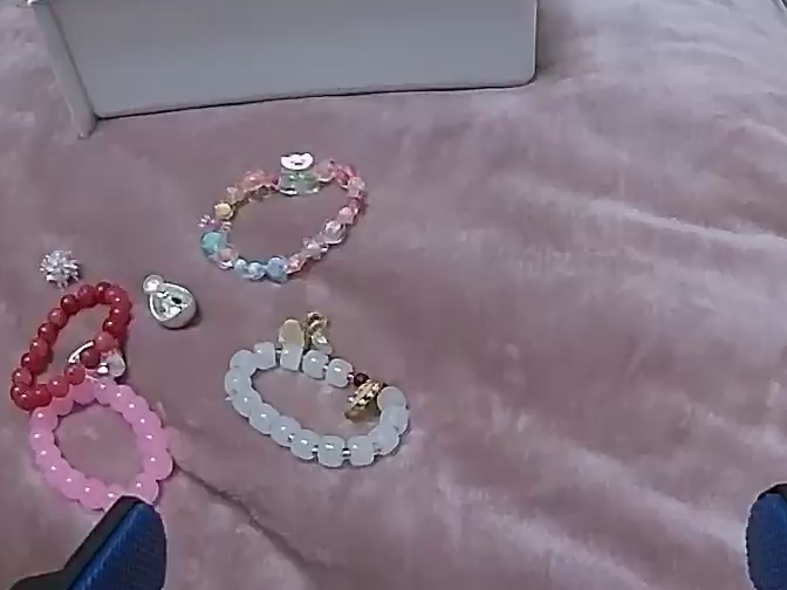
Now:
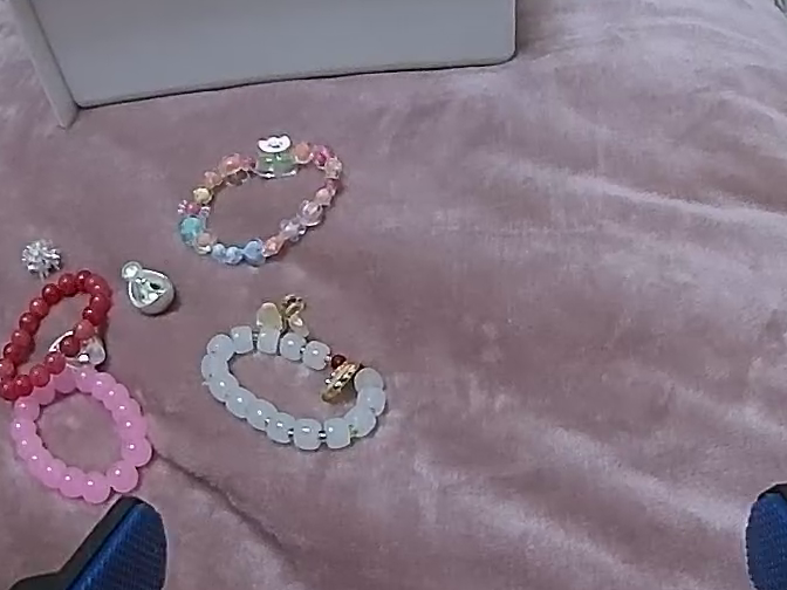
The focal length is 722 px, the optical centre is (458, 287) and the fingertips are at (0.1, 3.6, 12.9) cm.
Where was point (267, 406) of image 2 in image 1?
[291, 423]
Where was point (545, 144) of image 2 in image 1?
[567, 168]
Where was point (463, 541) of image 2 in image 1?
[487, 559]
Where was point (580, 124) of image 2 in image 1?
[601, 149]
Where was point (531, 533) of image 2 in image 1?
[554, 551]
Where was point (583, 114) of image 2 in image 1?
[605, 138]
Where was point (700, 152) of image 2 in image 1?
[720, 179]
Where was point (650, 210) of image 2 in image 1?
[670, 235]
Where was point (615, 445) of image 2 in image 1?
[636, 466]
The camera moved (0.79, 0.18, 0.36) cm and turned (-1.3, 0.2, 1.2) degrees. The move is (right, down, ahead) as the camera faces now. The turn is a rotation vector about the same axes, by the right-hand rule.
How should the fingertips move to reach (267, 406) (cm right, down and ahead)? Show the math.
Same point in image 1: (291, 423)
Lens distortion: small
With the camera's turn undone = (291, 423) rotated by (1.3, -0.2, -1.2) degrees = (292, 410)
Parallax in x = 292 - 267 = 25 px
Pixels from centre = 292 - 458 = -166 px
Depth = (focal length * move right - pixels from centre * move ahead) / parallax = (722 * 0.79 - (-166) * 0.36) / 25 = (570.38 - (-59.76)) / 25 = 630.14 / 25 = 25.2 cm
Right of the camera ≈ -6.9 cm
Down from the camera ≈ 4.3 cm
Offset = (right, down, depth) - fingertips = (-6.9, 4.3, 25.2) - (0.1, 3.6, 12.9) = (-7.0, 0.7, 12.3) cm
If I closed now, would that point be between the fingertips? no
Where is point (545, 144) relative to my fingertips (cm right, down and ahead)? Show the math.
Same point in image 1: (567, 168)
Lens distortion: small
With the camera's turn undone = (567, 168) rotated by (1.3, -0.2, -1.2) degrees = (562, 149)
Parallax in x = 562 - 545 = 17 px
Pixels from centre = 562 - 458 = 104 px
Depth = (focal length * move right - pixels from centre * move ahead) / parallax = (722 * 0.79 - 104 * 0.36) / 17 = (570.38 - 37.44) / 17 = 532.94 / 17 = 31.3 cm
Right of the camera ≈ 3.8 cm
Down from the camera ≈ -6.4 cm
Offset = (right, down, depth) - fingertips = (3.8, -6.4, 31.3) - (0.1, 3.6, 12.9) = (3.7, -10.0, 18.4) cm
If I closed now, would that point be between the fingertips? no
